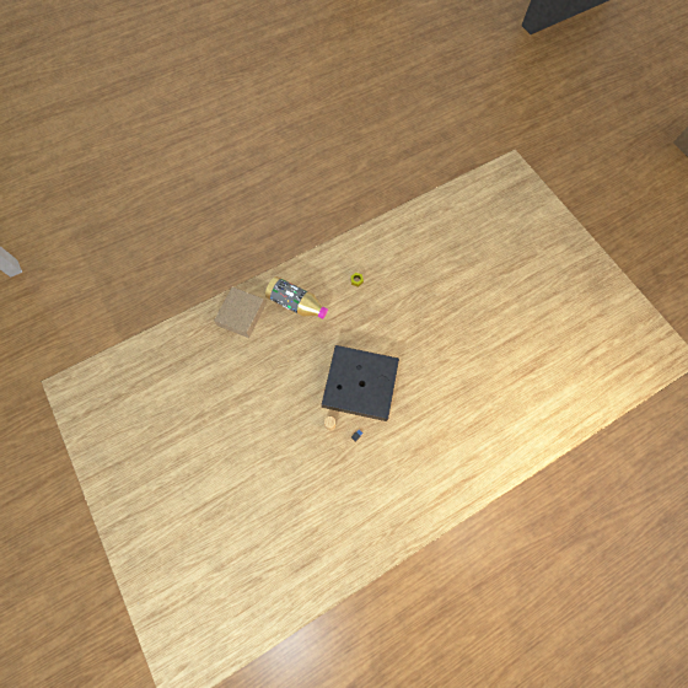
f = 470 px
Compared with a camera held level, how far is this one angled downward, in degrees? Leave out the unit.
70

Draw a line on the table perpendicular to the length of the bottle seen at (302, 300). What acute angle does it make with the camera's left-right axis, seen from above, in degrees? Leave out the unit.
64

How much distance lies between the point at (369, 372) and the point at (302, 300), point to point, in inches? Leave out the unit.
9.7

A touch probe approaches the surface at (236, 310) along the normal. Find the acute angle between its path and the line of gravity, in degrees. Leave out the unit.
0

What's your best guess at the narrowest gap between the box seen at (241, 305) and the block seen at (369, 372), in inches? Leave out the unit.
8.6

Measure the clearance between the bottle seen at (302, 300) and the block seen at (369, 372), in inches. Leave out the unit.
3.2

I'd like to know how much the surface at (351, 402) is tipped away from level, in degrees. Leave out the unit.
0

